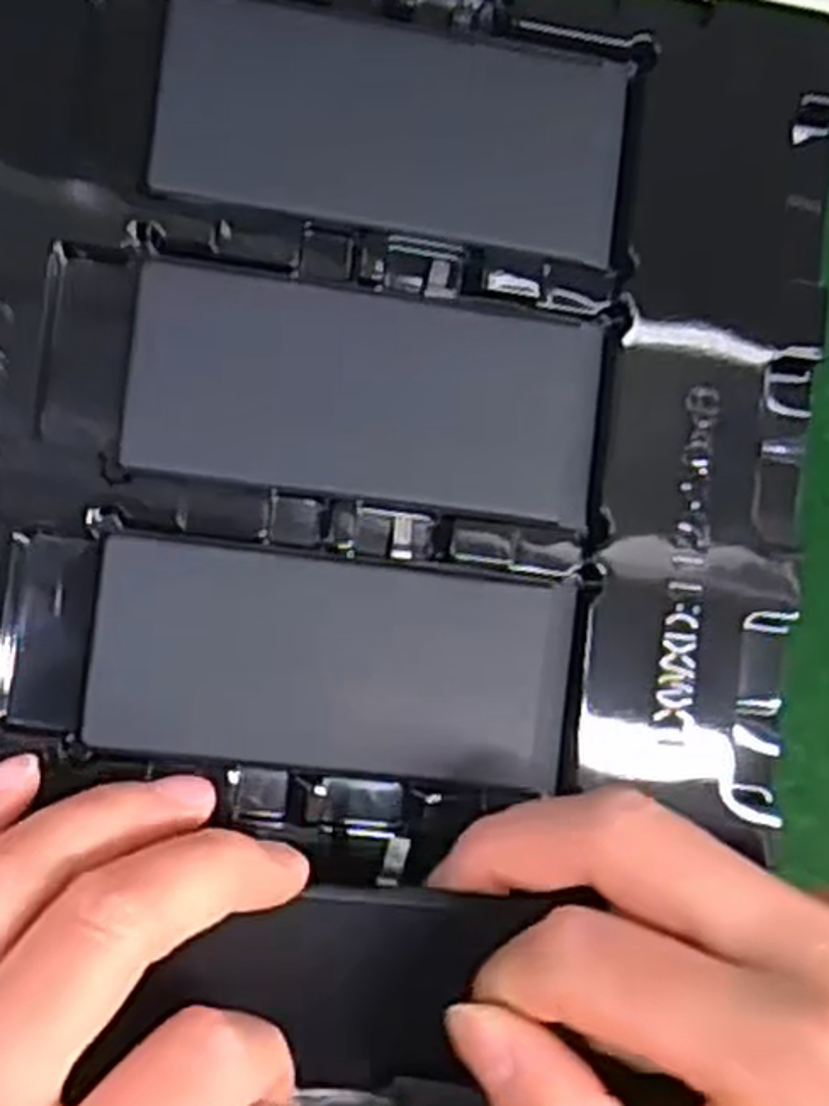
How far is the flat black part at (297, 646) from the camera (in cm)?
26.7
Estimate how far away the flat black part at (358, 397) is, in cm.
26.9
